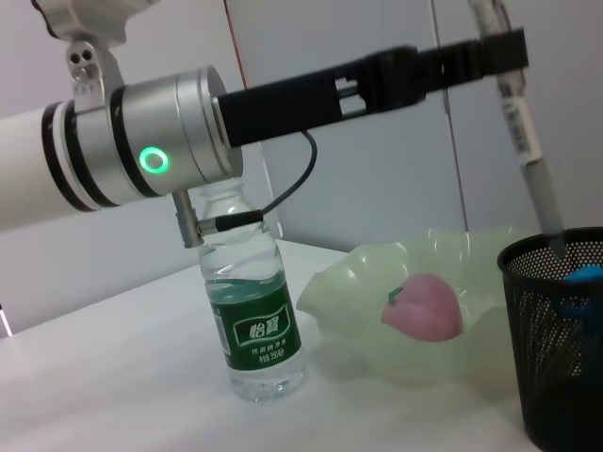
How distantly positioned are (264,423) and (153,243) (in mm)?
465

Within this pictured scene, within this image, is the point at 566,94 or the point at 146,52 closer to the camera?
the point at 566,94

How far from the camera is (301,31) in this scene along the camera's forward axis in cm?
68.5

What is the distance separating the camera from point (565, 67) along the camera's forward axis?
42.4cm

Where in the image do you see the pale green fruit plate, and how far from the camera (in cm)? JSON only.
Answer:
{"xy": [358, 283], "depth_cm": 51.4}

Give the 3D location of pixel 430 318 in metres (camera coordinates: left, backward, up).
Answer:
(-0.090, -0.424, -0.068)

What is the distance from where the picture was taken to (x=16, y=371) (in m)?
0.594

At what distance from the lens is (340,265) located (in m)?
0.521

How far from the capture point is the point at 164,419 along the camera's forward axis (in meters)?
0.435

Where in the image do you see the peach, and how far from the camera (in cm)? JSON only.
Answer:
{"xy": [423, 305], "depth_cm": 43.0}

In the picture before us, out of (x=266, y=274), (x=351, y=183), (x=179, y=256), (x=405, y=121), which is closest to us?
(x=266, y=274)

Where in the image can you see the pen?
(525,141)

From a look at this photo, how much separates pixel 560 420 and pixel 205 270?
242 mm

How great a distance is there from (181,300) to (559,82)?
1.573ft

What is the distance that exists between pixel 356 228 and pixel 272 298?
0.331 metres

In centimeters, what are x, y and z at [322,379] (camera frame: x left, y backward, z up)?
(-1.1, -44.1, -11.7)

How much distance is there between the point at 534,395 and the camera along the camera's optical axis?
306 millimetres

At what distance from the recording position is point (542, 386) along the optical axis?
29.9 centimetres

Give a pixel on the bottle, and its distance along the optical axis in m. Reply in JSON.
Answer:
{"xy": [250, 315], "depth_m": 0.404}

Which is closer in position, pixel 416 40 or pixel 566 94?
pixel 566 94

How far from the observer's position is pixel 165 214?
2.667ft
